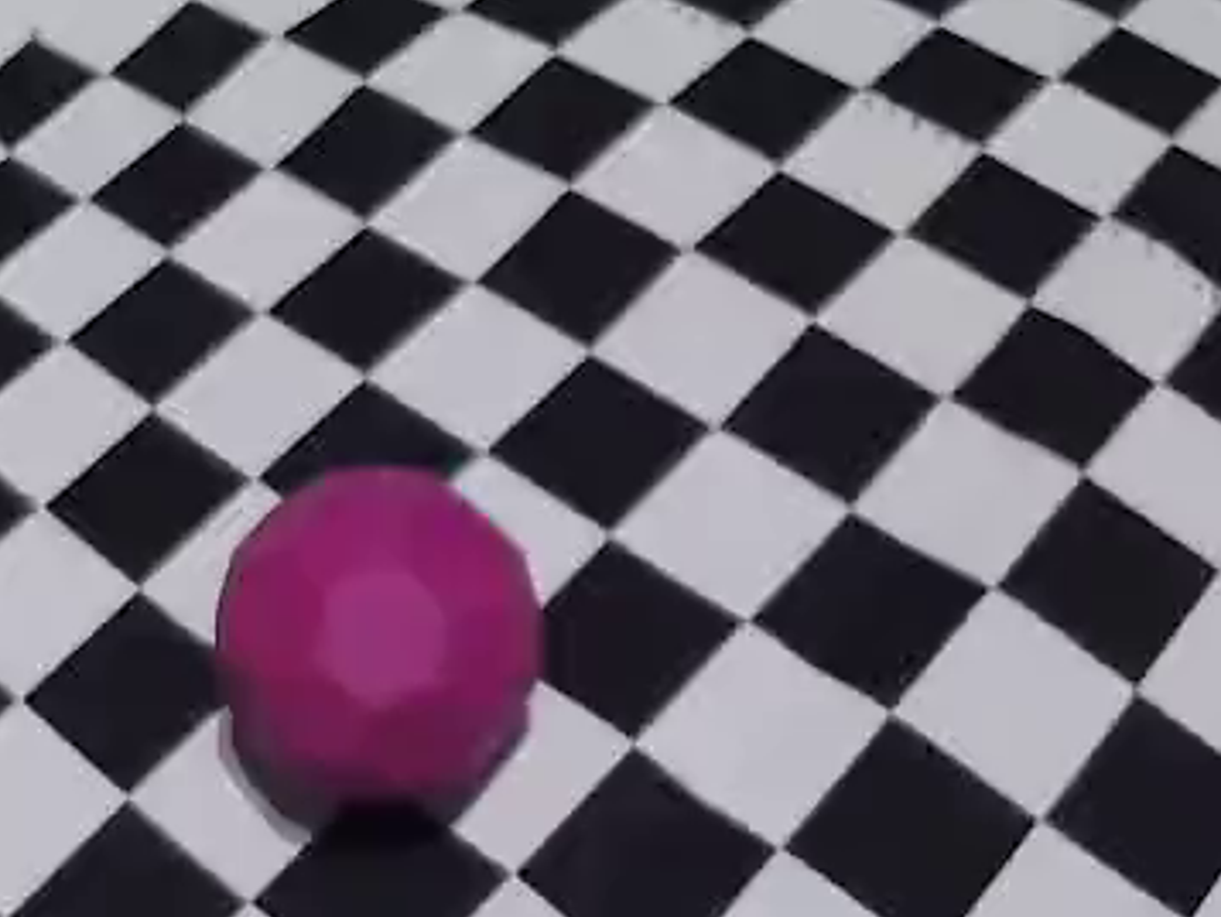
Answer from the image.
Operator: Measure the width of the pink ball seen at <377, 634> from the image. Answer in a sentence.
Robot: The pink ball seen at <377, 634> has a width of 0.033 metres.
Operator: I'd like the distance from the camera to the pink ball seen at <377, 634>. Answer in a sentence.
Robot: In this image, the depth of the pink ball seen at <377, 634> is roughly 0.179 metres.
